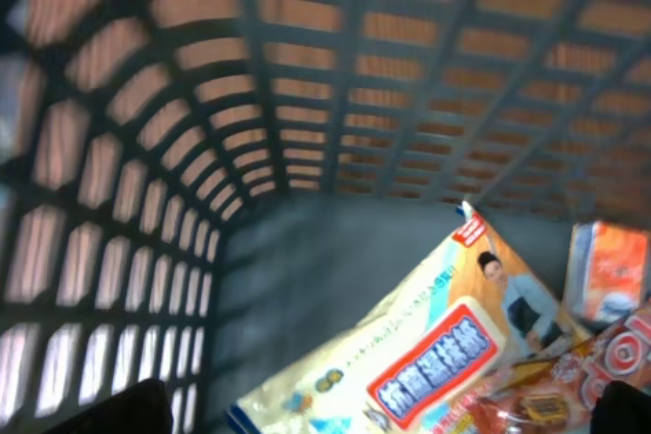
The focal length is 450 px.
Question: Would pushing the red packet at (582, 393) to the right, as seen from the camera, move it toward the white-and-yellow packet at (403, 372)?
A: yes B: no
Answer: B: no

Question: Should a gripper that must stay clear of the white-and-yellow packet at (403, 372) avoid moving right from the red packet at (582, 393), as seen by the camera?
A: yes B: no
Answer: B: no

Question: Which side of the small orange box at (610, 269) do I nudge, right or left, so it ends up closer to the middle of the image?
A: left B: right
Answer: B: right

Question: Suppose the lens faces north horizontally: is the small orange box at (610, 269) more to the west or east of the image centre?
A: east B: west
Answer: A: east

